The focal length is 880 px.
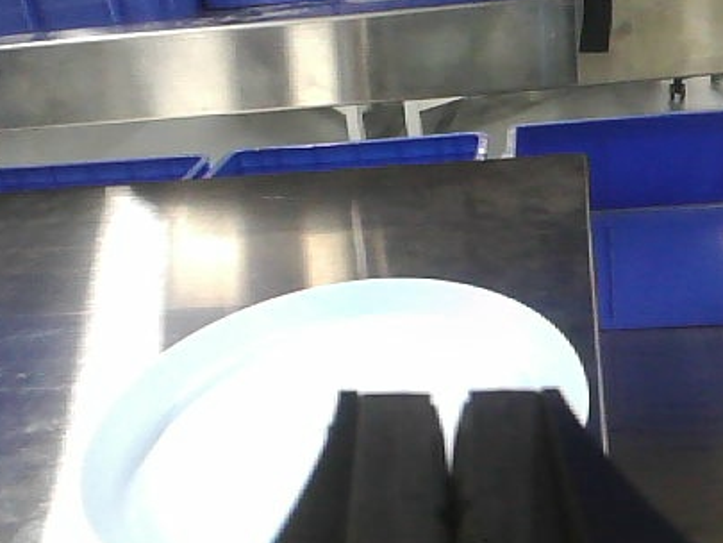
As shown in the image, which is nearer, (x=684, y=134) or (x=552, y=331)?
(x=552, y=331)

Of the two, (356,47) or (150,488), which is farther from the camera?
(356,47)

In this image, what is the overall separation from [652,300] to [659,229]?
0.102 meters

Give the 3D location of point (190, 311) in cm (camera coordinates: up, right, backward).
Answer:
(-2.0, -8.7, -47.3)

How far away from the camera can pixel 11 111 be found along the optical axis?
0.655 meters

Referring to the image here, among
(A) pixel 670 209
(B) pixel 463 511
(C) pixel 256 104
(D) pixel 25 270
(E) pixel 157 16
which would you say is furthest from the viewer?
(A) pixel 670 209

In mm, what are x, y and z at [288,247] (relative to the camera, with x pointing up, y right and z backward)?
(14, -42, -524)

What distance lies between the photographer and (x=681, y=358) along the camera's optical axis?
106.0 centimetres

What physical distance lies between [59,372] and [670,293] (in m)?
0.832

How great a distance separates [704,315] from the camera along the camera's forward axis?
43.01 inches

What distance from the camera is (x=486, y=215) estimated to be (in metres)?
0.513

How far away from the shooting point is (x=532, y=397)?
11.3cm

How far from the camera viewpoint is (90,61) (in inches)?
24.36

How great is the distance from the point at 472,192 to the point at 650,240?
57.8 centimetres

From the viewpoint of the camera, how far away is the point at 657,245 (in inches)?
41.48

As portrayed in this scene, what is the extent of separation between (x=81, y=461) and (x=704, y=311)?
91.9 centimetres

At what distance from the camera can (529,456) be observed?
101 millimetres

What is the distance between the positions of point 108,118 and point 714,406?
0.703 metres

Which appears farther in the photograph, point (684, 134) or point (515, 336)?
point (684, 134)

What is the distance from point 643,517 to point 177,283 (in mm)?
440

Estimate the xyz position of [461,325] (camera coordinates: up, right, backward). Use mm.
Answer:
(-24, 44, -392)

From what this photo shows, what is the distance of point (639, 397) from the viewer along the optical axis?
3.318 feet

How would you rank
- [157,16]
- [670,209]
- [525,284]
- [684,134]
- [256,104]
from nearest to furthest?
[525,284], [256,104], [157,16], [670,209], [684,134]
